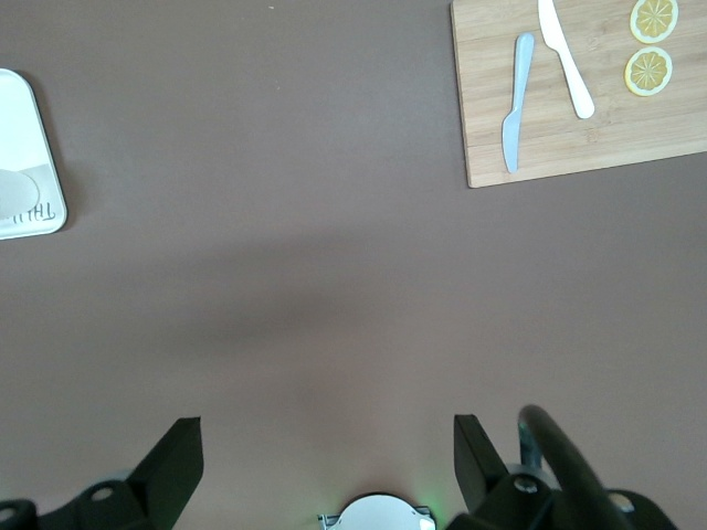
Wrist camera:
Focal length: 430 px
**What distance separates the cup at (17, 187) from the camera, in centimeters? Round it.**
approximately 60 centimeters

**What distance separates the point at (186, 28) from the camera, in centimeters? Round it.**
approximately 56 centimeters

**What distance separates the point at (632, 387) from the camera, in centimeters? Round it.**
approximately 66 centimeters

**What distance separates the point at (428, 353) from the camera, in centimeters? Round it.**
approximately 65 centimeters

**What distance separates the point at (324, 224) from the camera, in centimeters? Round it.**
approximately 61 centimeters

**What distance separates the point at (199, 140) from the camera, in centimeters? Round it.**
approximately 59 centimeters

